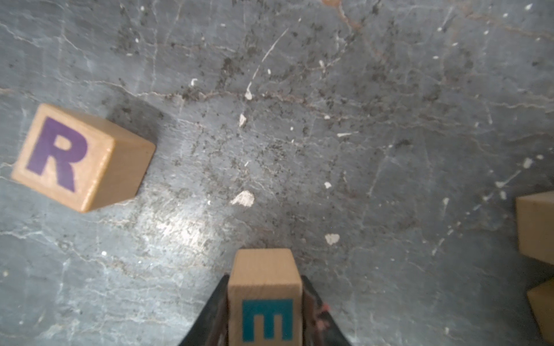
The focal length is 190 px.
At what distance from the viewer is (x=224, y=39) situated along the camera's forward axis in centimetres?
9.7

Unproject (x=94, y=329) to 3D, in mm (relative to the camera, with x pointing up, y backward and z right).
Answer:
(-80, -106, -94)

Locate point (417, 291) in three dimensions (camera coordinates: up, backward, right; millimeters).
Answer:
(-62, -109, 85)

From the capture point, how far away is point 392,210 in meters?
0.11

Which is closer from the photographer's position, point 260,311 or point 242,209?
point 260,311

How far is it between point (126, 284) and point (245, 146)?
3.71 inches

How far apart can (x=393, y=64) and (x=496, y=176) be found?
81 mm

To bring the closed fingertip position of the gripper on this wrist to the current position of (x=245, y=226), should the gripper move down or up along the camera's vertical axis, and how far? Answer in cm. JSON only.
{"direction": "up", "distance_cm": 2.4}

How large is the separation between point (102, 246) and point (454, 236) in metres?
0.19

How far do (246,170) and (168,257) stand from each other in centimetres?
6.1

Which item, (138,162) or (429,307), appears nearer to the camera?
(138,162)

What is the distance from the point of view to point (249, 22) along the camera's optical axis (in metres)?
0.10

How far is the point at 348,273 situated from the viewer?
0.11 metres

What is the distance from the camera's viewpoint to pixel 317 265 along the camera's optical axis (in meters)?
0.11

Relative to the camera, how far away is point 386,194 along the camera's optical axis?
105 millimetres

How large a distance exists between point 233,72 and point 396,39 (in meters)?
0.09

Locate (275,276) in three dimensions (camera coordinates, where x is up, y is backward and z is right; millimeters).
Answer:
(-40, -80, 4)

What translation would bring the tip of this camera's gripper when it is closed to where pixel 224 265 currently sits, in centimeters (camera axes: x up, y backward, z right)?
(0.4, -1.0, -2.4)

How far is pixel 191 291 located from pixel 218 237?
0.03 metres

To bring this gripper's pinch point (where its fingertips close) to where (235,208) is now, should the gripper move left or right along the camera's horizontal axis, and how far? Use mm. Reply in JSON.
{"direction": "left", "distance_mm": 18}

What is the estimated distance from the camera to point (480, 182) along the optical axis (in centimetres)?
10.6

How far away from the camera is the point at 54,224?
102 millimetres

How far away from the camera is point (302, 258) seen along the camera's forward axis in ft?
0.35

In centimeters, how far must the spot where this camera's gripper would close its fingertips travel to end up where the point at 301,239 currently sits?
2.7
